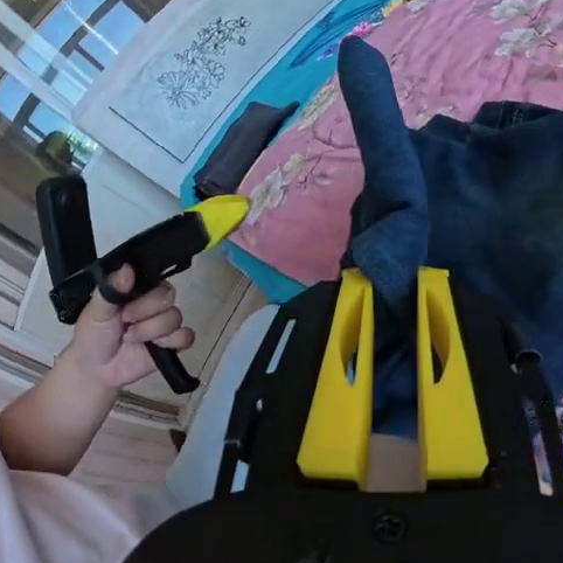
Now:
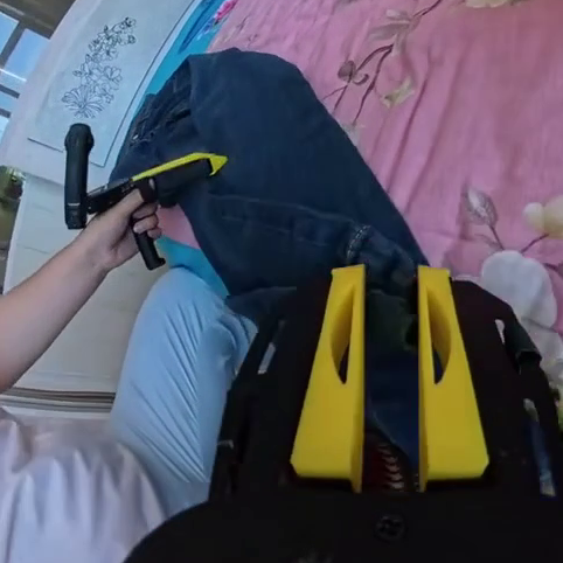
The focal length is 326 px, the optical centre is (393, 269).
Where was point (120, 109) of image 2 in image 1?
[215, 108]
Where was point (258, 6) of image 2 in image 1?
[413, 46]
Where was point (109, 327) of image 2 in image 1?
hidden
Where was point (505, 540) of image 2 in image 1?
on the gripper
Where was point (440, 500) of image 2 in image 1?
on the gripper
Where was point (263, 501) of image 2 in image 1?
on the gripper
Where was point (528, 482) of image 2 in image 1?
on the gripper
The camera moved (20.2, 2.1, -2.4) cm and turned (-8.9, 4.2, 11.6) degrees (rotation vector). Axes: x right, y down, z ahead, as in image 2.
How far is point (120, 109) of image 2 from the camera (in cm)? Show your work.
In image 1: (215, 108)
Lens distortion: too large to triangulate
Depth by eye ≈ 95.5 cm
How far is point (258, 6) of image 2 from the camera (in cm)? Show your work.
In image 1: (413, 46)
Lens distortion: too large to triangulate
Depth by eye ≈ 57.5 cm
